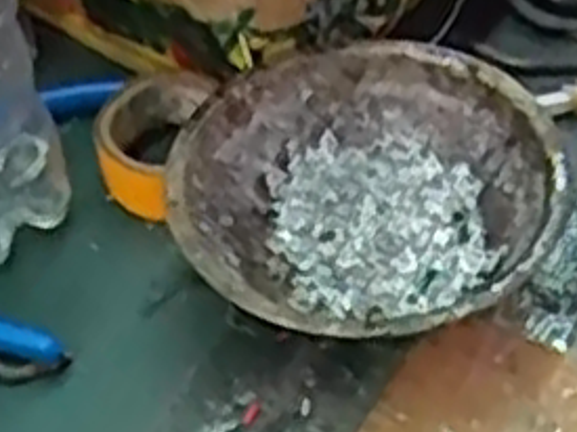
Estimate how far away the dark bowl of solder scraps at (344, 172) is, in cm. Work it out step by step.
Endpoints: (165, 190), (572, 190)
True span ≈ 13.5 cm
Span in the image = 572 − 165 = 407 px
Focal length ≈ 1350 px
Distance from the camera = focal length × true span / span in the image = 1350 × 13.5 / 407 = 44.8 cm
